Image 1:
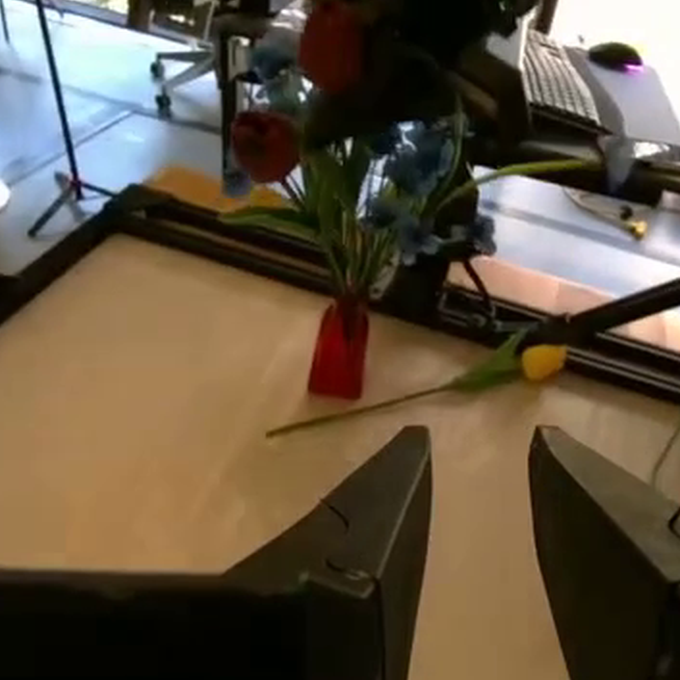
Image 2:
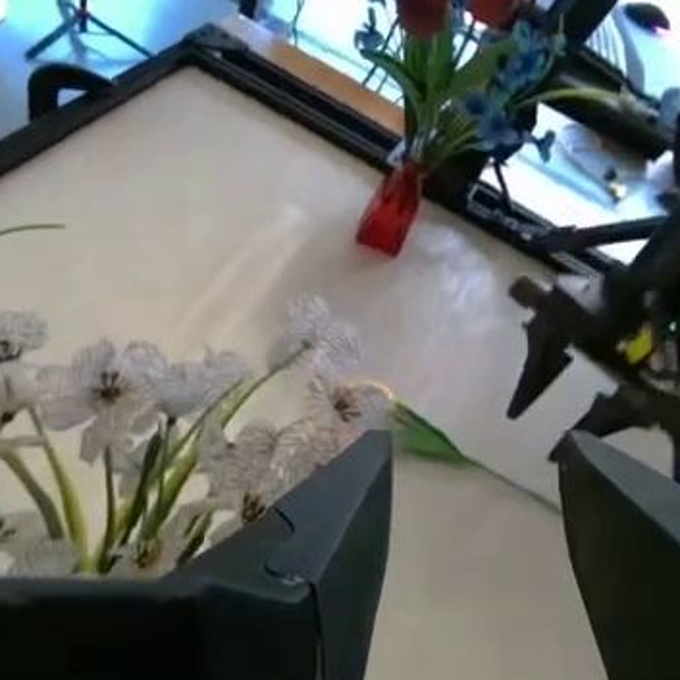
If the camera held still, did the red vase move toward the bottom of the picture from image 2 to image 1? Yes.
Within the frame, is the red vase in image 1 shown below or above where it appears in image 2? Below.
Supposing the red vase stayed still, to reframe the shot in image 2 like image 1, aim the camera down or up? Up.
